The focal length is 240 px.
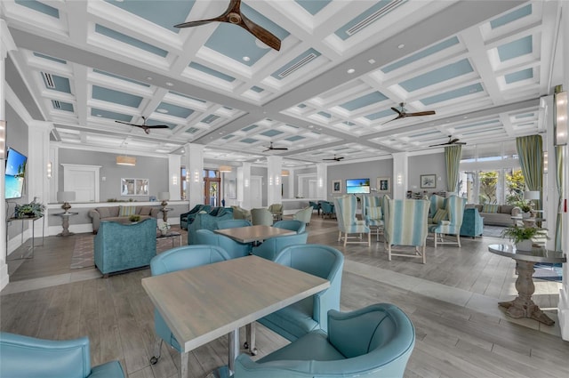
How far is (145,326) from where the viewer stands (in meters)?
2.31

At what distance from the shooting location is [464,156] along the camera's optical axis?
33.3 feet

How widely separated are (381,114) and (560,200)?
378 cm

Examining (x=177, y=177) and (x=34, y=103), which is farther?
(x=177, y=177)

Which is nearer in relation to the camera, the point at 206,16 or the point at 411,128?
the point at 206,16

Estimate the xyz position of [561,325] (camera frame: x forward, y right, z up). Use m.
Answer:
(2.19, 2.49, -1.22)

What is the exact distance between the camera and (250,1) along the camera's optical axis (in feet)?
8.63

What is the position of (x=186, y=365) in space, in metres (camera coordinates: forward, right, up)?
(1.38, -0.56, -1.00)

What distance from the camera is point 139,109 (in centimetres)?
579

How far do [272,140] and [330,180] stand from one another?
21.2 feet

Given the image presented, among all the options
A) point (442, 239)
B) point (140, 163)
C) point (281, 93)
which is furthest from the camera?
point (140, 163)

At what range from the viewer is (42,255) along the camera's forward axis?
4762 millimetres

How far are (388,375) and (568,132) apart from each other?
2.84 meters

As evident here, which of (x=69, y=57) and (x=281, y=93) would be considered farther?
(x=281, y=93)

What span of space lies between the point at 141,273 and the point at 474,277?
5019 mm

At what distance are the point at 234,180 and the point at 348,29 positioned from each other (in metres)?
12.5

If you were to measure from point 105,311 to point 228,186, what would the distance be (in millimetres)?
12441

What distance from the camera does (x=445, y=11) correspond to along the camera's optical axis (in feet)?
8.71

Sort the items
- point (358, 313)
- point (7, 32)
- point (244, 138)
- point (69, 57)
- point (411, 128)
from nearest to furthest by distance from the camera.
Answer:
point (358, 313) < point (7, 32) < point (69, 57) < point (411, 128) < point (244, 138)

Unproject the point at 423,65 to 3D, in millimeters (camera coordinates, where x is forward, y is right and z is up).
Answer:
(3934, 2244, 1993)

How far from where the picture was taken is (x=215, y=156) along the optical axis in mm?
12328

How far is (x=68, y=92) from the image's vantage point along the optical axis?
4.92 metres

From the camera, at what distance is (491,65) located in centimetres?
388
